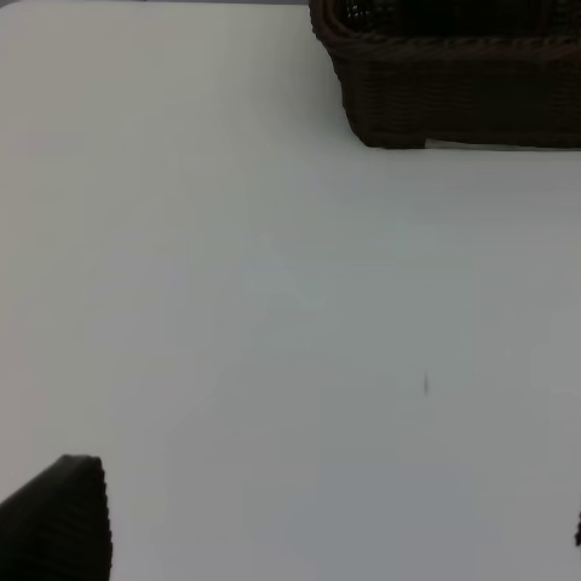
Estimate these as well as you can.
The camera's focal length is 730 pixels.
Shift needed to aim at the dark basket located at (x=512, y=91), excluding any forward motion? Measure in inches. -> 4.7 inches to the right, 0.4 inches up
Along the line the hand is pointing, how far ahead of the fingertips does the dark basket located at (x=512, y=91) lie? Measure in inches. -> 15.0 inches
